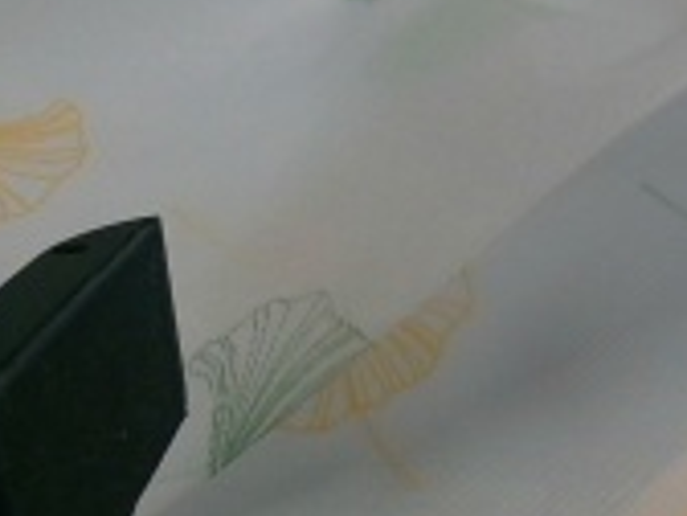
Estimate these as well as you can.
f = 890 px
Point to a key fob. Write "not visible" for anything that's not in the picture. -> not visible
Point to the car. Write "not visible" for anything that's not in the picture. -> not visible
camera to the cloth located at (447, 215) distance pls
No need to be exact. Write "not visible" for anything that's not in the picture. -> 18 centimetres
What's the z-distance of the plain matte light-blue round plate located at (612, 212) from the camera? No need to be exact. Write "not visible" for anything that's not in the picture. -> not visible
